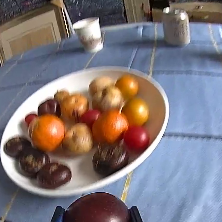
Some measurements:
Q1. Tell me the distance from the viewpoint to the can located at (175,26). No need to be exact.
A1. 17 inches

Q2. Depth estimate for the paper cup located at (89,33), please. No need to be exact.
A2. 20 inches

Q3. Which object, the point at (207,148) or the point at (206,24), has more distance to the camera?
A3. The point at (206,24)

